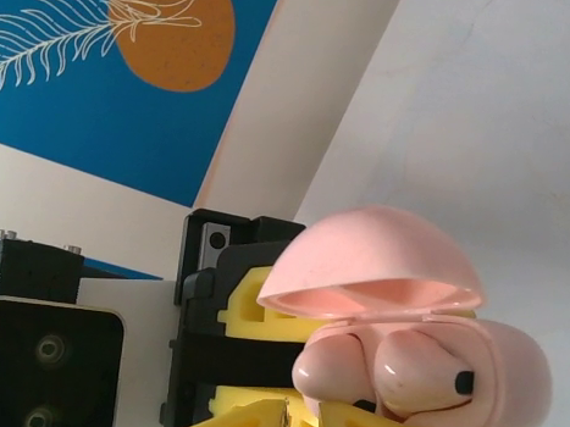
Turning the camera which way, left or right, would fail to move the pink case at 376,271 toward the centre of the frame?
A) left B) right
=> A
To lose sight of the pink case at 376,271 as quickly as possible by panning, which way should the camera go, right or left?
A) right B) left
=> B
